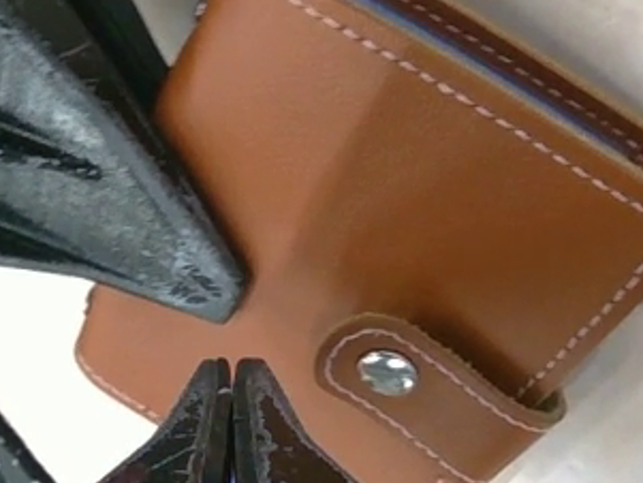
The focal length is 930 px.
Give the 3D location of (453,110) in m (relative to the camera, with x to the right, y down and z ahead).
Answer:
(0.017, -0.018, 0.126)

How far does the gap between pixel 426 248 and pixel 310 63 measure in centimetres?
3.2

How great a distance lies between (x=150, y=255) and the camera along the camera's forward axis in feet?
0.52

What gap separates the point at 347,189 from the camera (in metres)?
0.14

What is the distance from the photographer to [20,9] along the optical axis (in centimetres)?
13.1

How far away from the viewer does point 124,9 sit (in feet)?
0.51

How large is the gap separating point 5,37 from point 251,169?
0.04 metres

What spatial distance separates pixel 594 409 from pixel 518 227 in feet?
0.15

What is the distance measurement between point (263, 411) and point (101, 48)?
0.07m

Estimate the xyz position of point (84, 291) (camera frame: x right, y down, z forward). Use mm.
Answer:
(-60, 13, 229)

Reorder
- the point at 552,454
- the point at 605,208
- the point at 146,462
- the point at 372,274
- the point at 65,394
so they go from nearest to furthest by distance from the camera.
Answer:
1. the point at 146,462
2. the point at 605,208
3. the point at 372,274
4. the point at 552,454
5. the point at 65,394

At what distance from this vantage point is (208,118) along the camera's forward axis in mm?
145

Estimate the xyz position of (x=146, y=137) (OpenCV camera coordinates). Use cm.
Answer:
(-2.8, -1.7, 14.7)

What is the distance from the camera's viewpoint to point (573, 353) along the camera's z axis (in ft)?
0.44

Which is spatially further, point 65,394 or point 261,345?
point 65,394

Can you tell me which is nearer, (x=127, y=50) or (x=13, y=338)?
(x=127, y=50)

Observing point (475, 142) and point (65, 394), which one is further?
point (65, 394)

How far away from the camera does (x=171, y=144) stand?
15.0cm

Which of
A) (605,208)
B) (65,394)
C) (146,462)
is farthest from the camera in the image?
(65,394)

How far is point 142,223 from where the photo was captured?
0.15 metres

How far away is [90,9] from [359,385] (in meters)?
0.07

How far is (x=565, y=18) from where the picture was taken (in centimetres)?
15.0

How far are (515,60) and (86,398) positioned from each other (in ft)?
0.49
